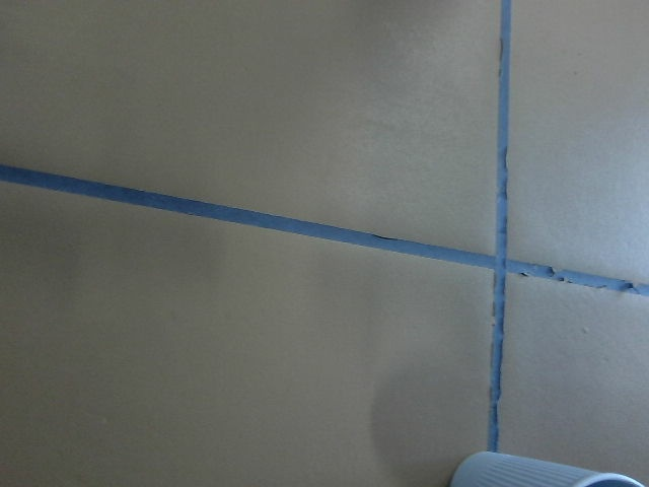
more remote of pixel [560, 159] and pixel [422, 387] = Pixel [560, 159].
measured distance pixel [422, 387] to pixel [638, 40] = 38.1 centimeters.
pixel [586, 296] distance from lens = 36.9 centimeters.
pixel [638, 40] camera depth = 43.4 centimeters.
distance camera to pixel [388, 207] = 34.0 centimeters.
